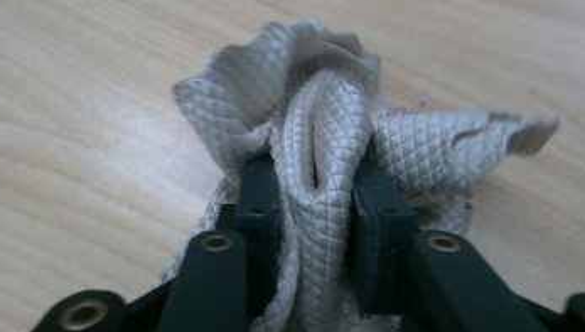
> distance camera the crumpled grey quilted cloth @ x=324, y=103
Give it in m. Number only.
0.094
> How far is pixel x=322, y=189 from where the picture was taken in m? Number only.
0.083
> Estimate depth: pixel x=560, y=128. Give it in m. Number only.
0.125
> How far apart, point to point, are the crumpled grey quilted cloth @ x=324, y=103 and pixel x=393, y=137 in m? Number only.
0.020
